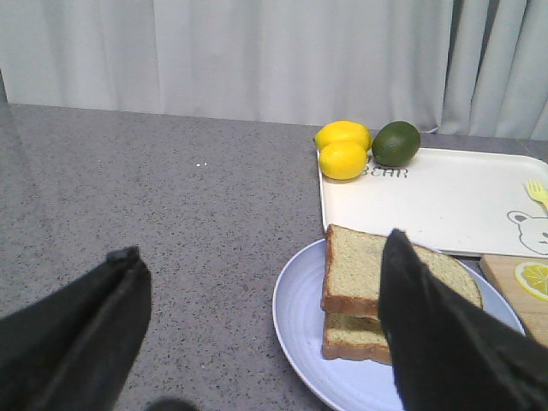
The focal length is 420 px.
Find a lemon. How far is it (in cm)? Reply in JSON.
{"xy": [343, 158], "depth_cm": 59.7}
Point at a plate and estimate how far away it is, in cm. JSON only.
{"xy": [348, 385], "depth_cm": 35.0}
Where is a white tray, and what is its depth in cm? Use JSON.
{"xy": [461, 203], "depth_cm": 59.2}
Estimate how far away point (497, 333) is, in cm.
7.5
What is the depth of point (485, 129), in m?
0.796
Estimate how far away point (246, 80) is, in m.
0.759
